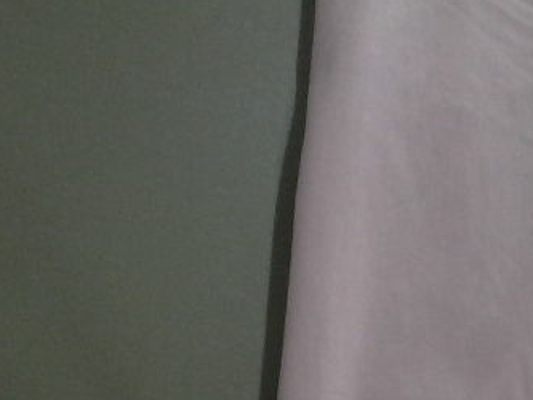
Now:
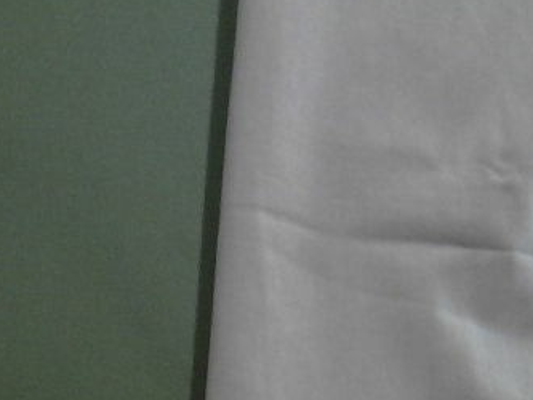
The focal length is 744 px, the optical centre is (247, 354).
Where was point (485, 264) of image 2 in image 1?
out of view
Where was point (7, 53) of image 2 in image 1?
[81, 321]
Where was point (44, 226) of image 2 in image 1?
out of view
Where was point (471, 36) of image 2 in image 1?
[494, 296]
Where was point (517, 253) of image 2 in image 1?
out of view
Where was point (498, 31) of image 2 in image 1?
[518, 291]
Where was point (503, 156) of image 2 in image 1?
out of view
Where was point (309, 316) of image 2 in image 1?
out of view
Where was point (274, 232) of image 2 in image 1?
out of view
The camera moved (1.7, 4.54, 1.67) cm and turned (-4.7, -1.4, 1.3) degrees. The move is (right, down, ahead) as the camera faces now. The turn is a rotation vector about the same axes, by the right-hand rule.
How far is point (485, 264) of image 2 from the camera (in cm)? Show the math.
Same point in image 1: out of view, so can't triangulate
Estimated depth ~ 17.6 cm
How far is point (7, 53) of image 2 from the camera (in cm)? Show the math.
Same point in image 1: (81, 321)
Lens distortion: small
With the camera's turn undone = (81, 321) rotated by (4.7, 1.4, -1.3) degrees = (98, 263)
Disparity in y = 263 - 53 = 210 px
Pixels from centre = 263 - 354 = -91 px
Depth = (focal length * move down - pixels from centre * move ahead) / disparity = (744 * 4.54 - (-91) * 1.67) / 210 = (3377.76 - (-151.97)) / 210 = 3529.73 / 210 = 16.8 cm
